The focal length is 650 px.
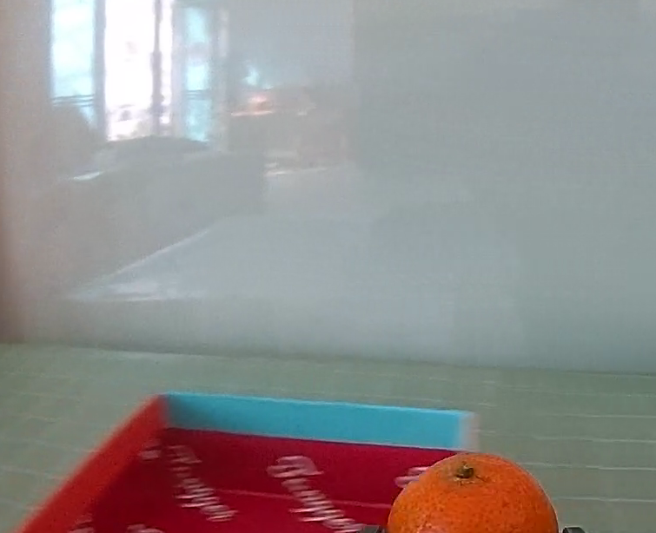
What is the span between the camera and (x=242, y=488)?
0.333 m

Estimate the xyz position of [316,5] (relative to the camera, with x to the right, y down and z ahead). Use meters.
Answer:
(-0.017, -0.210, 0.495)

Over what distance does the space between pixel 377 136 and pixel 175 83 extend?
7.32 inches

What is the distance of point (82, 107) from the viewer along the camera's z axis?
57.5 centimetres

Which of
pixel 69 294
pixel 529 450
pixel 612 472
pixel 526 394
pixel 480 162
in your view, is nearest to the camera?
pixel 612 472

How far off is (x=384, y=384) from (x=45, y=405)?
0.858 ft

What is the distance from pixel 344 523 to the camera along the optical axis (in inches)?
11.96

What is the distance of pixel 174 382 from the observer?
0.488 meters

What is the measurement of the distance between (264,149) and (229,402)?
0.863ft

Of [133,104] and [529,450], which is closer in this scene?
[529,450]

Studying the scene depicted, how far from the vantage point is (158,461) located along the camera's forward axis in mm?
325

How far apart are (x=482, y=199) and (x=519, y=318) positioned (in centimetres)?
10.0

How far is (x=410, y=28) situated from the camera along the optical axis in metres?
0.478

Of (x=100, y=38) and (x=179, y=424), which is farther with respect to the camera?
(x=100, y=38)

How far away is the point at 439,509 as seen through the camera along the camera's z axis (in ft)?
0.412

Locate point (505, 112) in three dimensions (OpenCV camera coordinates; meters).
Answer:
(0.128, -0.119, 0.470)

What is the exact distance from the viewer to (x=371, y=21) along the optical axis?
485mm

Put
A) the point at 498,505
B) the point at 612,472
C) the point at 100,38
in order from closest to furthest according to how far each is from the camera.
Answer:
the point at 498,505 → the point at 612,472 → the point at 100,38

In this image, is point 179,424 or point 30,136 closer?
point 179,424

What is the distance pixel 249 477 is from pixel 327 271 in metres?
0.236

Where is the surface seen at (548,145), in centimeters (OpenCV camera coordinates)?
(16.1, -9.5, 46.5)

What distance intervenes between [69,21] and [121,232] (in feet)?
0.702

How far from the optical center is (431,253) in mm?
510
